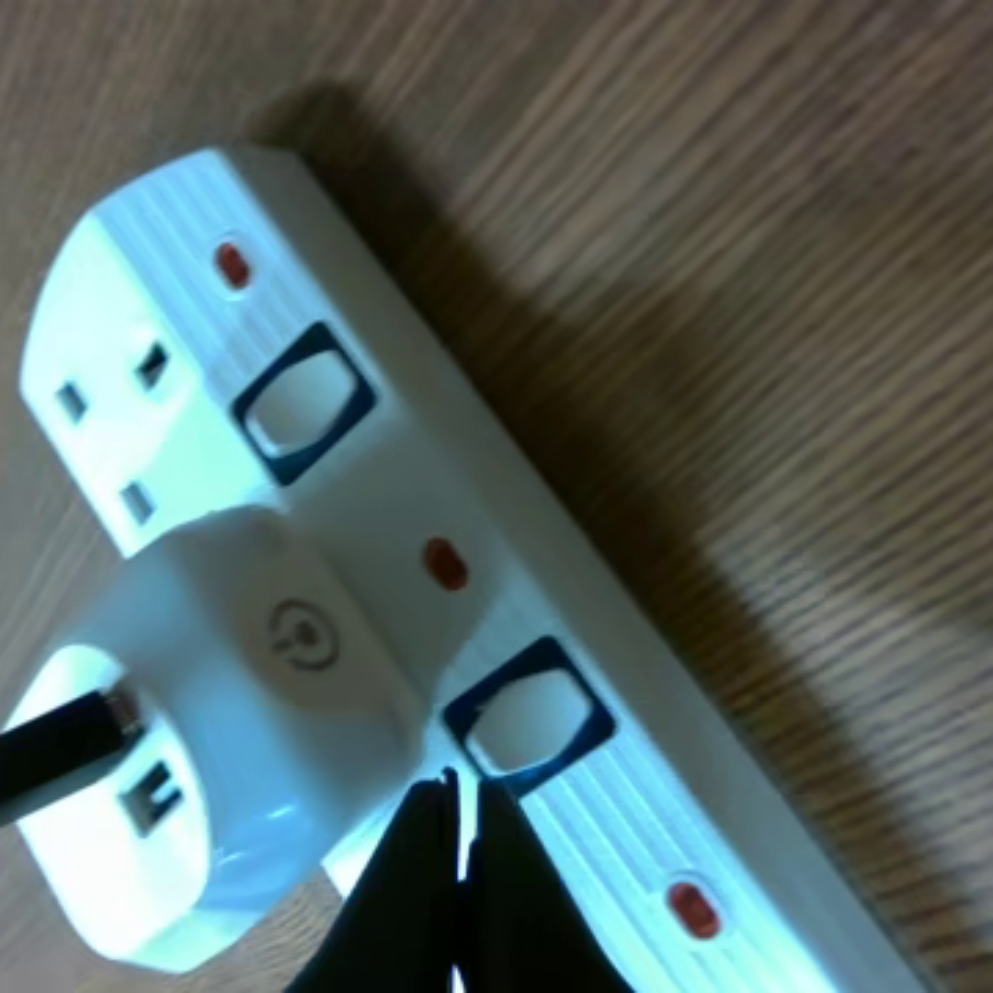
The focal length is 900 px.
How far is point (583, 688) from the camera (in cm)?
11.6
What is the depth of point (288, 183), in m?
0.138
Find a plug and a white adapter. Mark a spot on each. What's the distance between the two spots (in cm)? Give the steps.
Plug: at (224, 635), depth ≈ 10.1 cm
White adapter: at (241, 382), depth ≈ 13.2 cm
Offset in the image plane ≈ 3.3 cm
Depth offset = 13.2 − 10.1 = 3.1 cm
Straight-line distance = √(offset in the image plane² + depth offset²) = √(3.3² + 3.1²) = 4.5 cm
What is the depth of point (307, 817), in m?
0.101
